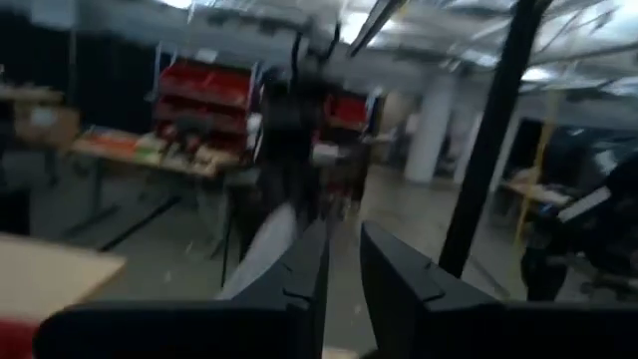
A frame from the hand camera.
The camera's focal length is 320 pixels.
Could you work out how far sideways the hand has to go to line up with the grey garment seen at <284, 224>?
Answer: The lateral shift required before the jaws line up with the grey garment seen at <284, 224> is 0.051 meters left.
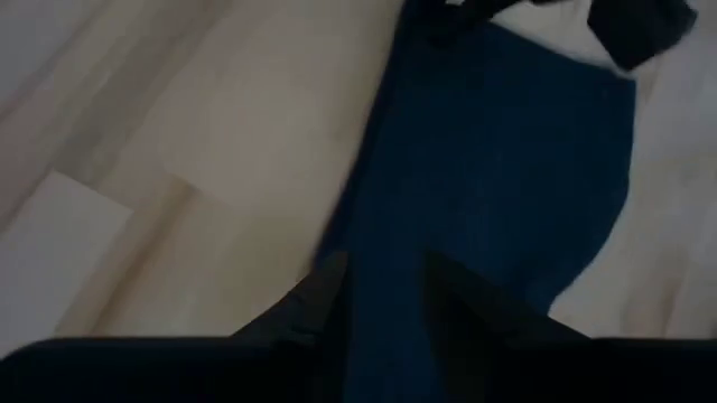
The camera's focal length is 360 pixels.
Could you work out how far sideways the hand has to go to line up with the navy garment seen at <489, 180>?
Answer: The lateral shift required before the jaws line up with the navy garment seen at <489, 180> is 0.078 meters right.
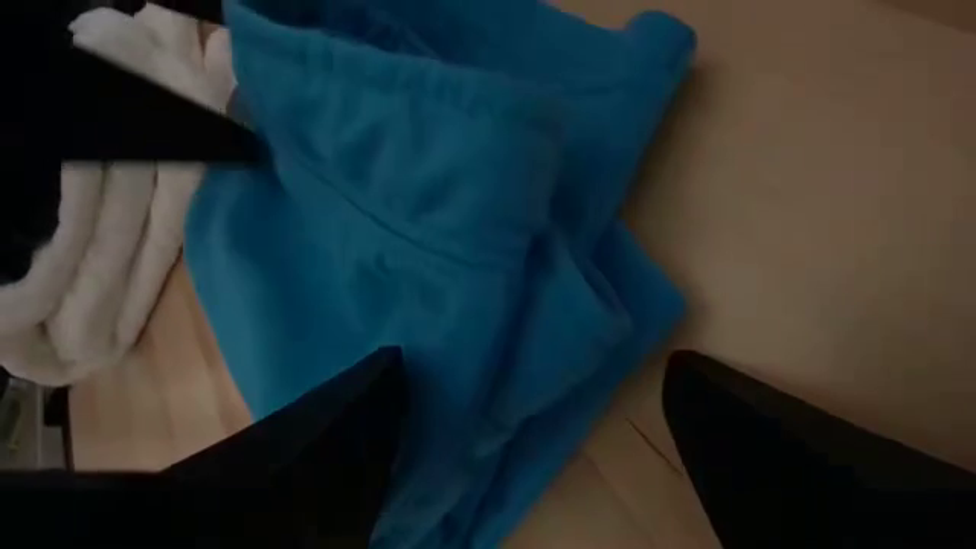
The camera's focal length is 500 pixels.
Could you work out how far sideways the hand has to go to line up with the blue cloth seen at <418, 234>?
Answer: The lateral shift required before the jaws line up with the blue cloth seen at <418, 234> is 0.026 meters left.
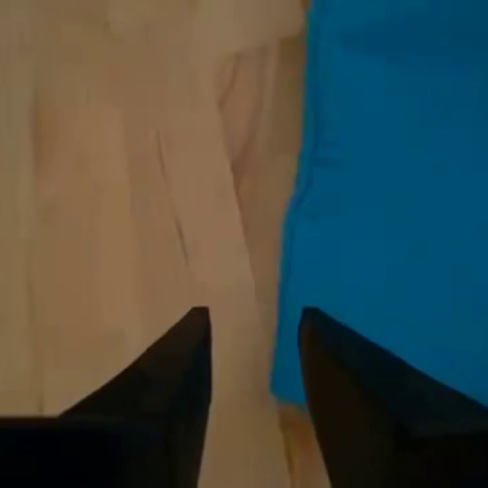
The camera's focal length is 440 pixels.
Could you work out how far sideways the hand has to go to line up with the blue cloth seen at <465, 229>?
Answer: The lateral shift required before the jaws line up with the blue cloth seen at <465, 229> is 0.079 meters right.
